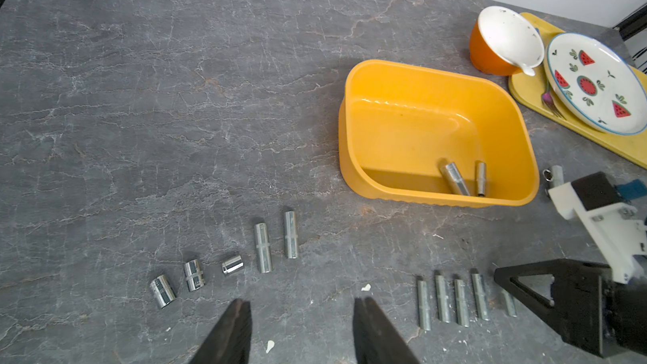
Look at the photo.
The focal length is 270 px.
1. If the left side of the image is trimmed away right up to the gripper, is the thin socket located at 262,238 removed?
yes
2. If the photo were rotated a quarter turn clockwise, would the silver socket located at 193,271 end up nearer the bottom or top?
top
